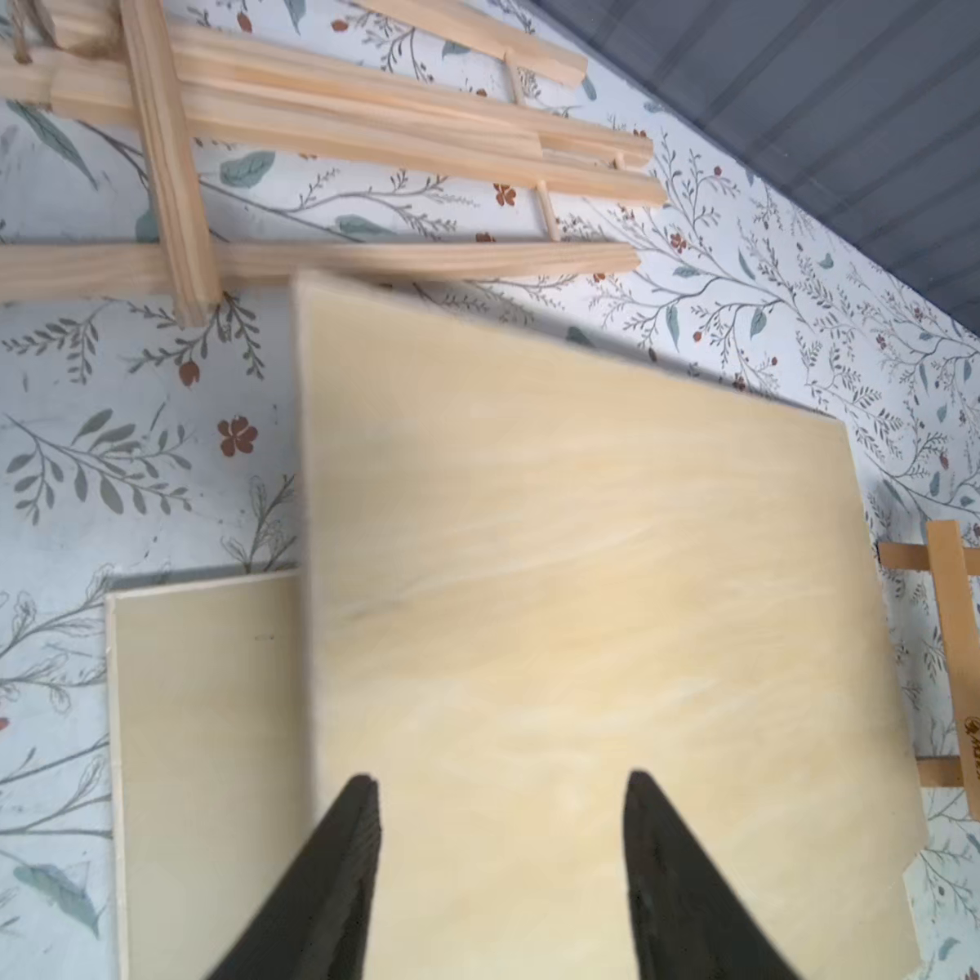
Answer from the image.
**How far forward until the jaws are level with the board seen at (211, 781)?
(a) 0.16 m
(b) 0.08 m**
(b)

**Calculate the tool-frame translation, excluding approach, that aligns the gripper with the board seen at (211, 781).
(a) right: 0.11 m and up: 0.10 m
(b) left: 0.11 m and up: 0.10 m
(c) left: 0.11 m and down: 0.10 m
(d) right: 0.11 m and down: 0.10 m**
(c)

